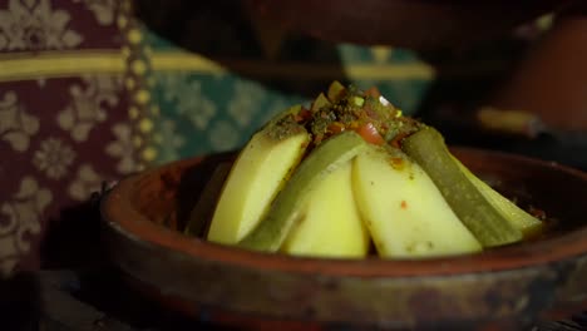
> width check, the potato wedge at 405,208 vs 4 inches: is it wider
No.
